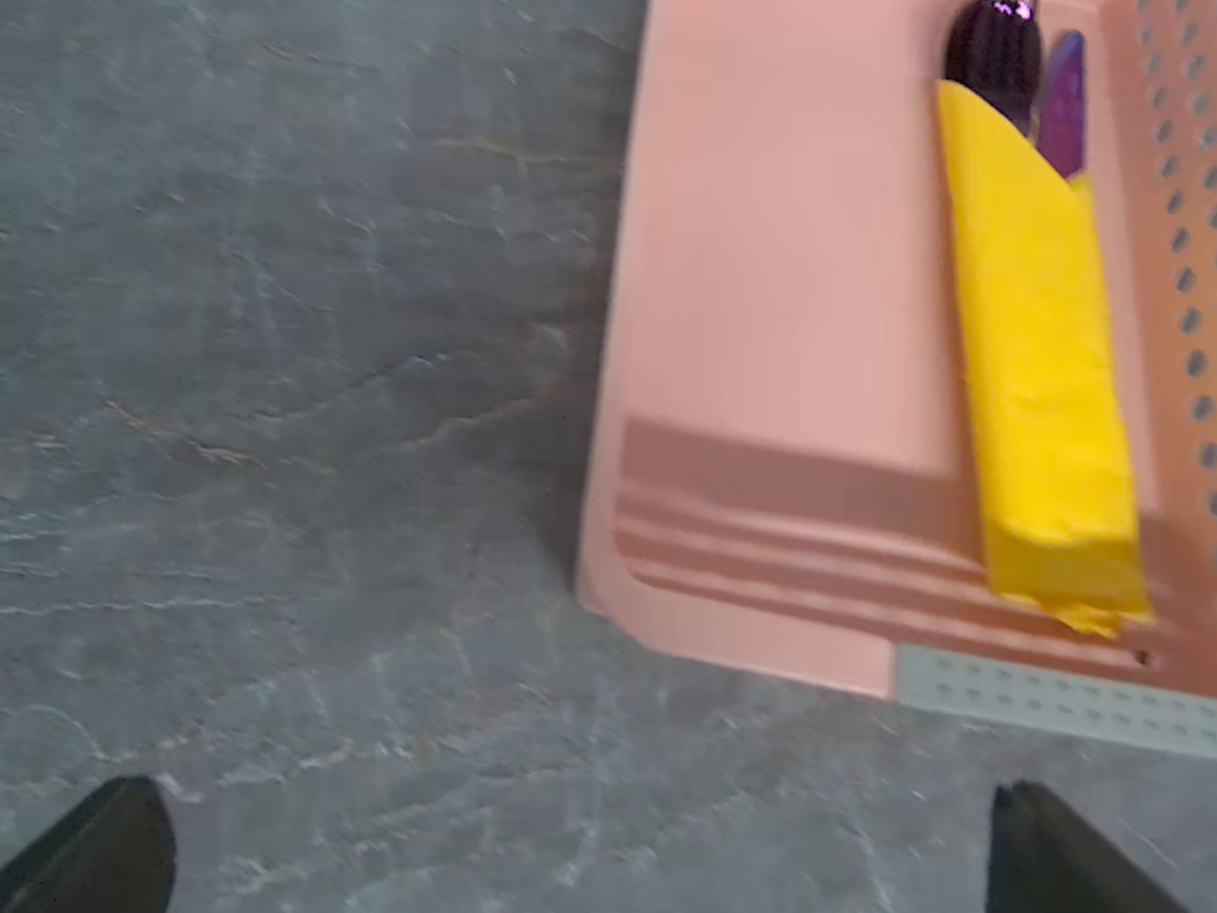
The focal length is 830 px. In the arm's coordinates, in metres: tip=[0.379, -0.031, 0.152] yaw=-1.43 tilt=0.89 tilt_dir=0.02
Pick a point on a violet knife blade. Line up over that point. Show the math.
Violet knife blade: pixel (1064, 76)
Spot straight below the gripper: (488, 789)
Error right in the picture ≈ 0.220 m
Error up in the picture ≈ 0.235 m
Picture right, in the arm's axes = (cos(yaw), sin(yaw)) = (cos(-1.43), sin(-1.43)) = (0.140, -0.990)
Picture up, in the arm's axes = (-sin(yaw), cos(yaw)) = (0.990, 0.140)
Move = error right · picture right + error up · picture up = 0.220 · (0.140, -0.990) + 0.235 · (0.990, 0.140) = (0.263, -0.185) m
Goal = tip + move = (0.379, -0.031) + (0.263, -0.185) = (0.642, -0.216) m
Length of the move = √(0.263² + (-0.185)²) = 0.322 m
Already lined up (within 0.02 m)? 0.322 ≥ 0.02, so no
